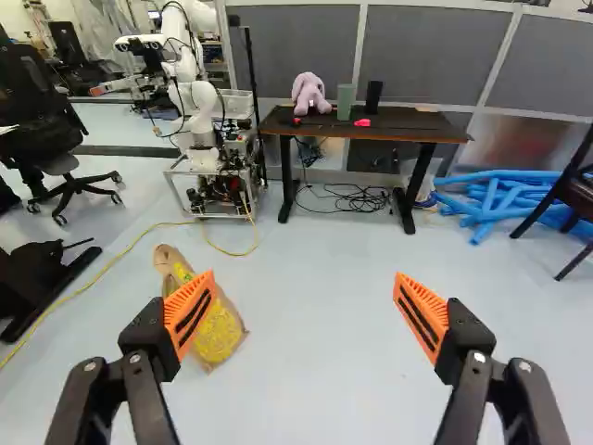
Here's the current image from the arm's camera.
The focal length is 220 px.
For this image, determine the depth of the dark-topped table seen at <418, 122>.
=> 1.23 meters
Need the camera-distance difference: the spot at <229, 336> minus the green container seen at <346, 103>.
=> -0.36 meters
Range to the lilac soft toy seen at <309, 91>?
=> 1.27 meters
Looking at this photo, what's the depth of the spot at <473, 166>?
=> 1.69 meters
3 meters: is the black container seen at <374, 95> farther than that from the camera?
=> nope
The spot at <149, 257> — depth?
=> 1.32 meters
